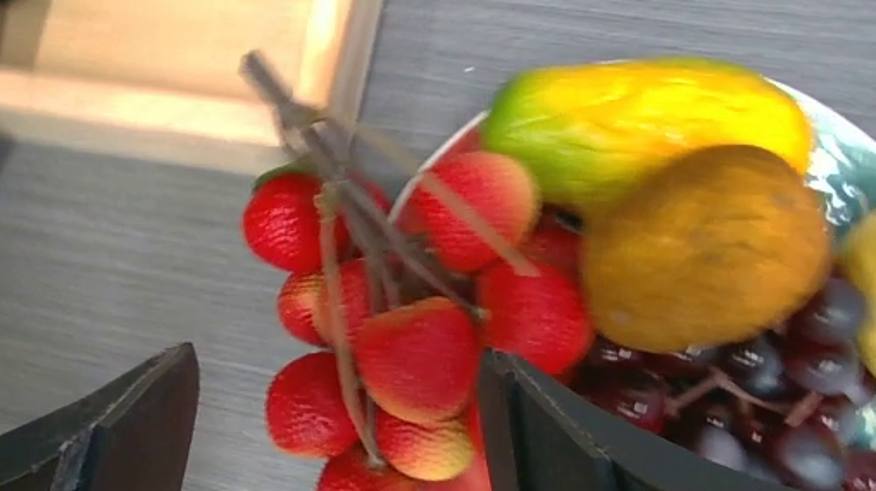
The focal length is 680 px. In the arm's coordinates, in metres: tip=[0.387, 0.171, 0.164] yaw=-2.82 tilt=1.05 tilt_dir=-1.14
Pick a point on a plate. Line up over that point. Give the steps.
Plate: pixel (852, 171)
Spot straight below the gripper: (376, 381)
Offset right in the picture ≈ 0.169 m
Offset up in the picture ≈ 0.079 m
Picture right, in the arm's axes = (cos(yaw), sin(yaw)) = (cos(-2.82), sin(-2.82)) = (-0.949, -0.316)
Picture up, in the arm's axes = (-sin(yaw), cos(yaw)) = (0.316, -0.949)
Move = offset right × picture right + offset up × picture up = 0.169 × (-0.949, -0.316) + 0.079 × (0.316, -0.949) = (-0.135, -0.128) m
New position = tip + move = (0.387, 0.171) + (-0.135, -0.128) = (0.252, 0.043) m
Length of the move = √((-0.135)² + (-0.128)²) = 0.186 m
Already lined up (within 0.02 m)? 0.186 ≥ 0.02, so no
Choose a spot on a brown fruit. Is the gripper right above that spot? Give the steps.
Brown fruit: pixel (714, 248)
Spot straight below the gripper: (376, 381)
Offset right in the picture ≈ 0.092 m
Offset up in the picture ≈ 0.034 m
Picture right, in the arm's axes = (cos(yaw), sin(yaw)) = (cos(-2.82), sin(-2.82)) = (-0.949, -0.316)
Picture up, in the arm's axes = (-sin(yaw), cos(yaw)) = (0.316, -0.949)
Move = offset right × picture right + offset up × picture up = 0.092 × (-0.949, -0.316) + 0.034 × (0.316, -0.949) = (-0.077, -0.061) m
New position = tip + move = (0.387, 0.171) + (-0.077, -0.061) = (0.310, 0.110) m
Length of the move = √((-0.077)² + (-0.061)²) = 0.098 m
Lined up (within 0.02 m)? 0.098 ≥ 0.02, so no
